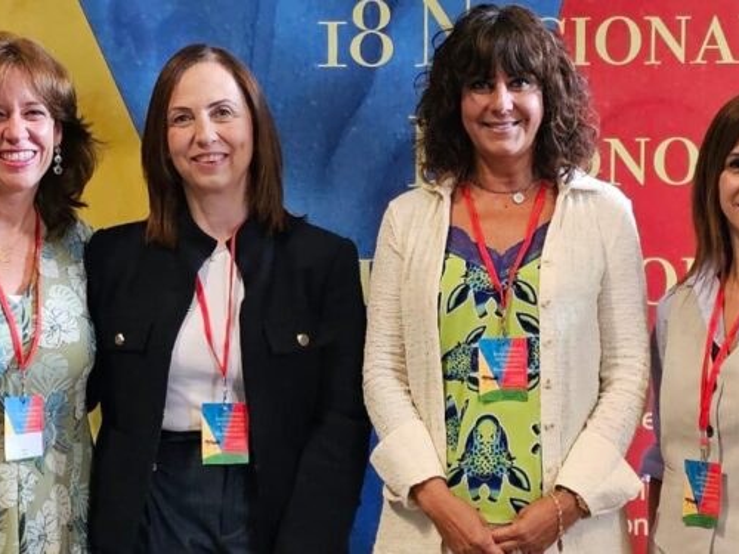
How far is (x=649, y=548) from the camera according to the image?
2.32 metres

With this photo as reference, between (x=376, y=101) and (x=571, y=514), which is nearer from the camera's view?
(x=571, y=514)

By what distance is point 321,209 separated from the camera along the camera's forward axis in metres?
3.20

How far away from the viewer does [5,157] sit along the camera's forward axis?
227cm

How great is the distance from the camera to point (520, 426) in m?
2.16

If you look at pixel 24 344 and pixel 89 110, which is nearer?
pixel 24 344

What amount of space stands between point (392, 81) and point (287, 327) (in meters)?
1.05

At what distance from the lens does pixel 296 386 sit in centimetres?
232

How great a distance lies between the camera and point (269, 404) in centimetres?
228

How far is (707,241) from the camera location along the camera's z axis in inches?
88.7

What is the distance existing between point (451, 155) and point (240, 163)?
42cm

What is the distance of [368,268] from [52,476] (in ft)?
3.96

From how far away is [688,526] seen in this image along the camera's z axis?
214cm

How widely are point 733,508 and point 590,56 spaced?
140 centimetres

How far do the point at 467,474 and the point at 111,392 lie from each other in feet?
2.44

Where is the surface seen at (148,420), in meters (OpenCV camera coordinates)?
(-0.42, 0.27, 2.26)

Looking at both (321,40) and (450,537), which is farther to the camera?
(321,40)

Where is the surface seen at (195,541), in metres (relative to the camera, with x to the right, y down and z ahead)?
(-0.33, 0.51, 2.25)

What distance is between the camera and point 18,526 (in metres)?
2.22

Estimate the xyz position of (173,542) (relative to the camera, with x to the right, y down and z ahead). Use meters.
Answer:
(-0.37, 0.51, 2.25)

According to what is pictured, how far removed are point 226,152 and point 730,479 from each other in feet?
3.72
